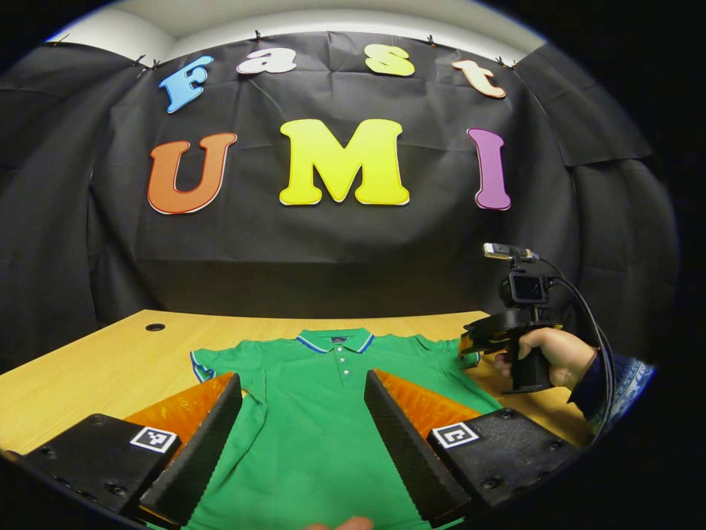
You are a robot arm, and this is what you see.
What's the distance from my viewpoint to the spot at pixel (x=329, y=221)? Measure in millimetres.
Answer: around 612 mm
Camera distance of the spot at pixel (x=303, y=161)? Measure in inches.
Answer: around 23.1 in
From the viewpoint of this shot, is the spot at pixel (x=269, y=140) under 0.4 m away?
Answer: no
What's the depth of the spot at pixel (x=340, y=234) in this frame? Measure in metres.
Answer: around 0.617 m
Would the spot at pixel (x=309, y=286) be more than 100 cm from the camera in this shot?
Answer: no
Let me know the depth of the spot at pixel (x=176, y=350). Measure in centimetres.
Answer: around 36.3 cm
